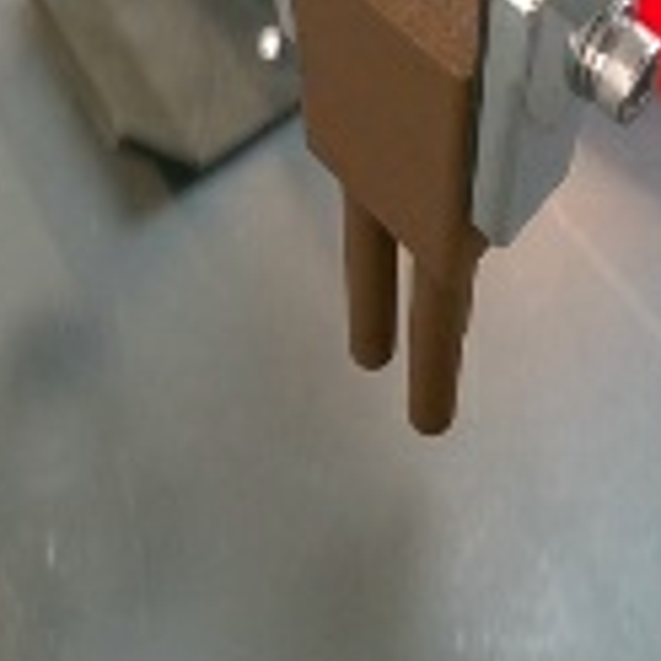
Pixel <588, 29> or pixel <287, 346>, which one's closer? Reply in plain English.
Between pixel <287, 346> and pixel <588, 29>, the one that comes first in depth is pixel <588, 29>.
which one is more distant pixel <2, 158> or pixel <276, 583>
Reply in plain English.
Of pixel <2, 158> and pixel <276, 583>, the one sitting further away is pixel <2, 158>.
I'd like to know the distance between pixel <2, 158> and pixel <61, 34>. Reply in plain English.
Taking depth into account, pixel <2, 158> and pixel <61, 34> are 5.1 centimeters apart.
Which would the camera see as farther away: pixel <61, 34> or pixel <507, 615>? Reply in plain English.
Checking pixel <61, 34> against pixel <507, 615>, the farther from the camera turns out to be pixel <61, 34>.
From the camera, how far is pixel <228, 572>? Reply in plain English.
The range from the camera to pixel <228, 572> is 25.9 centimeters.
